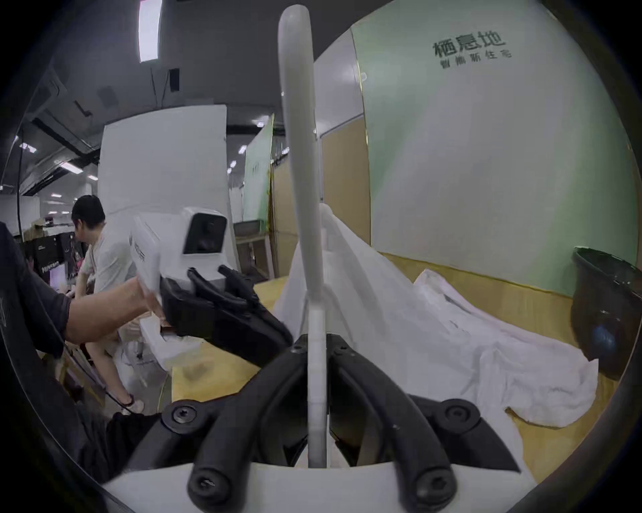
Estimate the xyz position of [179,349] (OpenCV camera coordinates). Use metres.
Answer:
(-0.185, 0.121, 0.185)

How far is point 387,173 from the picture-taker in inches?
27.75

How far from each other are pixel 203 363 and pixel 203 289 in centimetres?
22.7

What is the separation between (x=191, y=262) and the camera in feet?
0.458

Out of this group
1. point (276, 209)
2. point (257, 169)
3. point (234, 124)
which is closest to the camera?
point (276, 209)

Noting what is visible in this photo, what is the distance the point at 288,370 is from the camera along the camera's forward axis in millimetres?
71

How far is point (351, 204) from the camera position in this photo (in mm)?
929

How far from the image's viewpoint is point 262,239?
6.958 feet

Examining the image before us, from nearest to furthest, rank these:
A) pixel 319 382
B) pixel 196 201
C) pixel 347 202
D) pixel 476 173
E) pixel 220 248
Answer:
pixel 319 382 < pixel 220 248 < pixel 476 173 < pixel 347 202 < pixel 196 201

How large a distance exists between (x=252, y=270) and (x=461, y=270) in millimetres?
2848

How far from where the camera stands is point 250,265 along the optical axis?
9.608 feet

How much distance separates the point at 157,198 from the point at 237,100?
5078 mm

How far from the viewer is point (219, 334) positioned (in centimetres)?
12.0

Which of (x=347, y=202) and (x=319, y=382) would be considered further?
(x=347, y=202)

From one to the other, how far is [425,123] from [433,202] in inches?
11.77

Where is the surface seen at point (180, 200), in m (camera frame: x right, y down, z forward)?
(-1.104, -0.446, 1.187)

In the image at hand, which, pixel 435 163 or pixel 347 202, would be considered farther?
pixel 347 202

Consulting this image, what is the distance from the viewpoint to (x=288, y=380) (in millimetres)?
66

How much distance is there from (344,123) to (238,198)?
2.510 m

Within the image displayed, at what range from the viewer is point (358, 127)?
76.9 centimetres

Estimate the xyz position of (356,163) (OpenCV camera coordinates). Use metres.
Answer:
(0.172, -0.453, 0.837)

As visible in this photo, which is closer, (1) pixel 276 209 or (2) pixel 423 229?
(2) pixel 423 229

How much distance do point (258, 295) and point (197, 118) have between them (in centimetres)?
163.7
